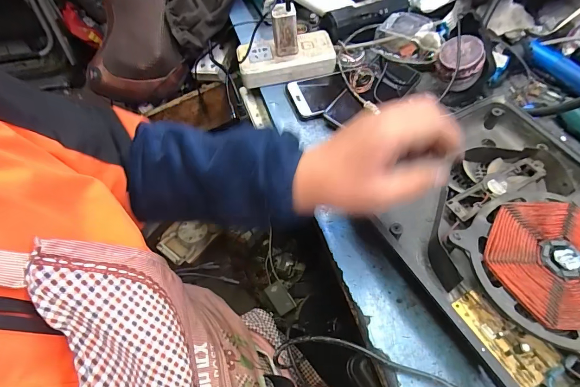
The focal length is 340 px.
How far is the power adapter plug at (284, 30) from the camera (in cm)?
51.2
